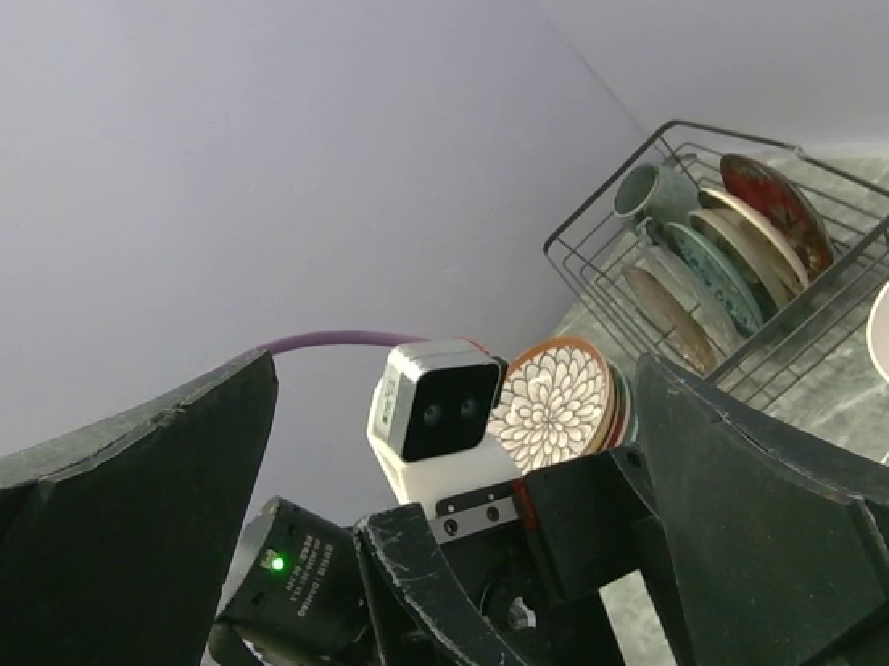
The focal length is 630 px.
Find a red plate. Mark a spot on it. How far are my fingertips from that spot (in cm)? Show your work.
Where the fingertips would meet: pixel (451, 369), depth ≈ 14.9 cm
Red plate: pixel (749, 180), depth ≈ 60.5 cm
Forward = object depth - fingertip depth = 60.5 - 14.9 = 45.6 cm
Right of the fingertips ≈ 27.0 cm
Down from the fingertips ≈ -12.5 cm
Distance = √(forward² + right² + down²) = √(45.6² + 27.0² + (-12.5)²) = 54.4 cm
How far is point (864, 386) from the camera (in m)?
0.546
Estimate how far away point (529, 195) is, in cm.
94.5
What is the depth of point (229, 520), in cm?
12.3
